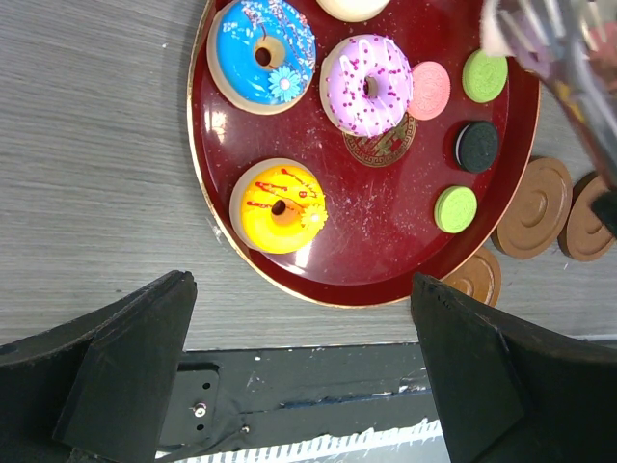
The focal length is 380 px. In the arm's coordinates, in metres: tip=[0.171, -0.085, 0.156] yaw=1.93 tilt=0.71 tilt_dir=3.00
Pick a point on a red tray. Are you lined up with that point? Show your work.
Red tray: at (382, 182)
Where the gripper would land if lowered straight down: (234, 215)
Error right in the picture ≈ 0.130 m
Error up in the picture ≈ 0.014 m
Picture right, in the arm's axes = (cos(yaw), sin(yaw)) = (cos(1.93), sin(1.93)) = (-0.352, 0.936)
Picture up, in the arm's axes = (-sin(yaw), cos(yaw)) = (-0.936, -0.352)
Move = error right · picture right + error up · picture up = 0.130 · (-0.352, 0.936) + 0.014 · (-0.936, -0.352) = (-0.059, 0.117) m
Goal = tip + move = (0.171, -0.085) + (-0.059, 0.117) = (0.112, 0.032) m
Distance to move = √((-0.059)² + 0.117²) = 0.131 m
Lined up (within 0.02 m)? 0.131 ≥ 0.02, so no
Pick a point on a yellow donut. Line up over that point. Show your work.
Yellow donut: at (271, 195)
Where the gripper would land if lowered straight down: (234, 215)
Error right in the picture ≈ 0.023 m
Error up in the picture ≈ 0.015 m
Picture right, in the arm's axes = (cos(yaw), sin(yaw)) = (cos(1.93), sin(1.93)) = (-0.352, 0.936)
Picture up, in the arm's axes = (-sin(yaw), cos(yaw)) = (-0.936, -0.352)
Move = error right · picture right + error up · picture up = 0.023 · (-0.352, 0.936) + 0.015 · (-0.936, -0.352) = (-0.022, 0.016) m
Goal = tip + move = (0.171, -0.085) + (-0.022, 0.016) = (0.149, -0.069) m
Distance to move = √((-0.022)² + 0.016²) = 0.027 m
Lined up before moving (within 0.02 m)? 0.027 ≥ 0.02, so no
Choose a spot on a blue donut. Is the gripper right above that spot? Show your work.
Blue donut: at (252, 23)
Where the gripper would land if lowered straight down: (234, 215)
Error right in the picture ≈ 0.013 m
Error up in the picture ≈ 0.116 m
Picture right, in the arm's axes = (cos(yaw), sin(yaw)) = (cos(1.93), sin(1.93)) = (-0.352, 0.936)
Picture up, in the arm's axes = (-sin(yaw), cos(yaw)) = (-0.936, -0.352)
Move = error right · picture right + error up · picture up = 0.013 · (-0.352, 0.936) + 0.116 · (-0.936, -0.352) = (-0.113, -0.029) m
Goal = tip + move = (0.171, -0.085) + (-0.113, -0.029) = (0.058, -0.114) m
Distance to move = √((-0.113)² + (-0.029)²) = 0.117 m
Lined up (within 0.02 m)? 0.117 ≥ 0.02, so no
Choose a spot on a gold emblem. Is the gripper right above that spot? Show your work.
Gold emblem: at (378, 151)
Where the gripper would land if lowered straight down: (234, 215)
Error right in the picture ≈ 0.124 m
Error up in the picture ≈ 0.040 m
Picture right, in the arm's axes = (cos(yaw), sin(yaw)) = (cos(1.93), sin(1.93)) = (-0.352, 0.936)
Picture up, in the arm's axes = (-sin(yaw), cos(yaw)) = (-0.936, -0.352)
Move = error right · picture right + error up · picture up = 0.124 · (-0.352, 0.936) + 0.040 · (-0.936, -0.352) = (-0.081, 0.102) m
Goal = tip + move = (0.171, -0.085) + (-0.081, 0.102) = (0.090, 0.017) m
Distance to move = √((-0.081)² + 0.102²) = 0.130 m
Lined up (within 0.02 m)? 0.130 ≥ 0.02, so no
